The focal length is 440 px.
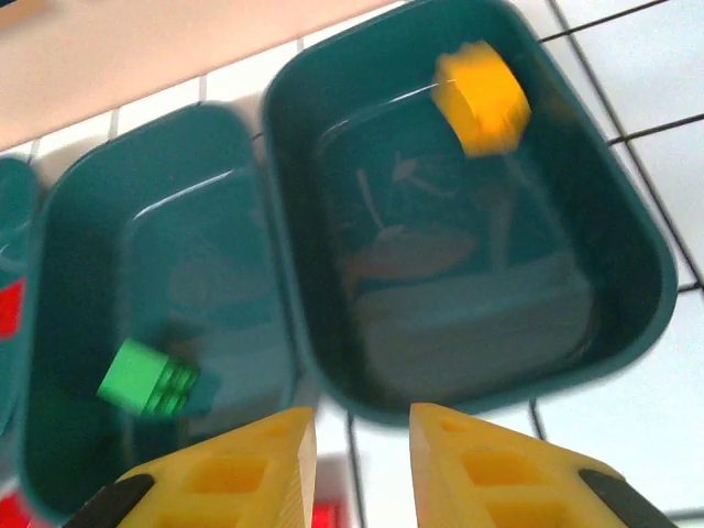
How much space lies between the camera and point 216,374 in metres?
0.282

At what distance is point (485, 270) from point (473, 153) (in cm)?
8.4

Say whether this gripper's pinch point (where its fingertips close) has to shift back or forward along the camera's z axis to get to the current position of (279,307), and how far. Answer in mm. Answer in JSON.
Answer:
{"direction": "forward", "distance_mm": 121}

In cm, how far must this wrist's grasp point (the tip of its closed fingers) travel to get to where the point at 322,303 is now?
16.3

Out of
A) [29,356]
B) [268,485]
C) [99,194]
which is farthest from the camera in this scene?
[99,194]

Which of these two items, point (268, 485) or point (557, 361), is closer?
point (268, 485)

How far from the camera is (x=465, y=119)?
27.1 centimetres

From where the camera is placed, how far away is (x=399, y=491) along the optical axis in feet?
0.750

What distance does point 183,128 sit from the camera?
0.996 feet

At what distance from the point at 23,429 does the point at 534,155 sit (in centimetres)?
33.4

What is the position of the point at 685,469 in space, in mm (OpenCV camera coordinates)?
(154, 92, 199)

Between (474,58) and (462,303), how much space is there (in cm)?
15.8

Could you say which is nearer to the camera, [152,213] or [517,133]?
[517,133]

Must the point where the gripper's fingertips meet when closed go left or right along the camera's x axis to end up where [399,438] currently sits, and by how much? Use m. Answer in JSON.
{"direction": "right", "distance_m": 0.025}

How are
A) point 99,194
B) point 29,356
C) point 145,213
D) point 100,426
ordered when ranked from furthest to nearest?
1. point 145,213
2. point 99,194
3. point 100,426
4. point 29,356

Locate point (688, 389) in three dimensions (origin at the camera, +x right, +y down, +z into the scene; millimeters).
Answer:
(164, 59, 210)

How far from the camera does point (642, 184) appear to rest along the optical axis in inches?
10.01

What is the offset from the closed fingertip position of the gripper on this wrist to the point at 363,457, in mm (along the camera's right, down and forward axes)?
(5, 70, 147)

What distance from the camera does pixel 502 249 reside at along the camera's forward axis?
260 millimetres

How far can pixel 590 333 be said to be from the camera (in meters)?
0.229

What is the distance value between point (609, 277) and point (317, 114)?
0.217 m

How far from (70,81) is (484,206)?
15.43 inches

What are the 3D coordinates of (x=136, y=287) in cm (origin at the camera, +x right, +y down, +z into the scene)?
(-16.3, 1.4, 32.9)

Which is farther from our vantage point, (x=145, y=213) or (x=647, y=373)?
(x=145, y=213)

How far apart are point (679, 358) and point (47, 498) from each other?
1.075 feet

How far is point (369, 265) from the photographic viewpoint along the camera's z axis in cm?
28.1

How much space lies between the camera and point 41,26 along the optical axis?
35.4cm
